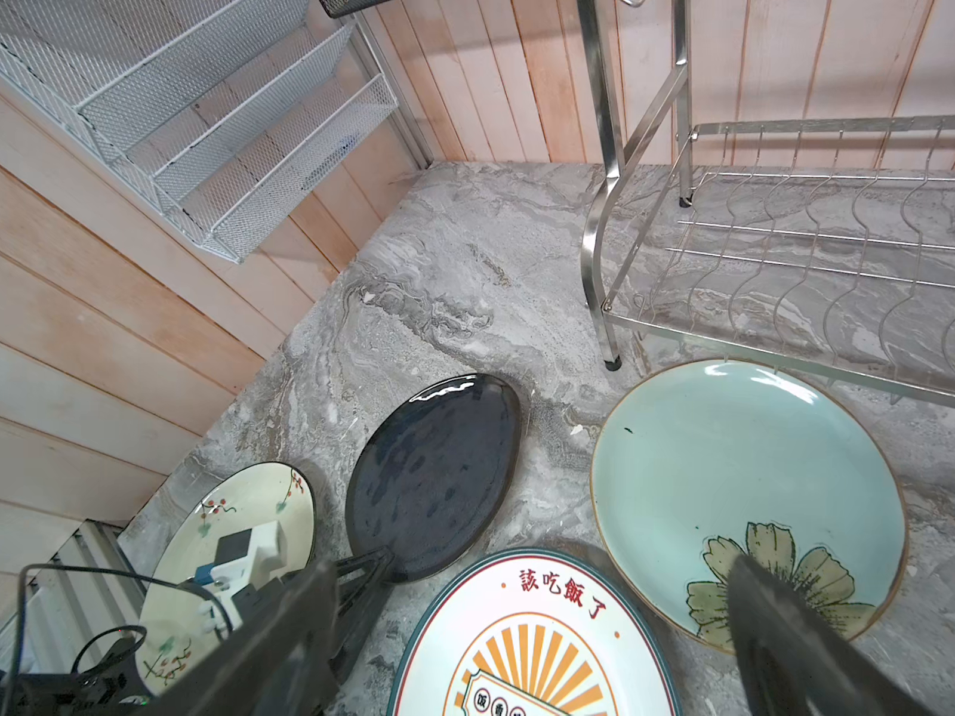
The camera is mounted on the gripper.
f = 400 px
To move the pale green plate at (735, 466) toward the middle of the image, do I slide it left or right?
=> left
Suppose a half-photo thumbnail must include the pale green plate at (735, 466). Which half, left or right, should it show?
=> right
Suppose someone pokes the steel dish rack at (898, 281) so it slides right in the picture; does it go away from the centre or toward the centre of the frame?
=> away from the centre
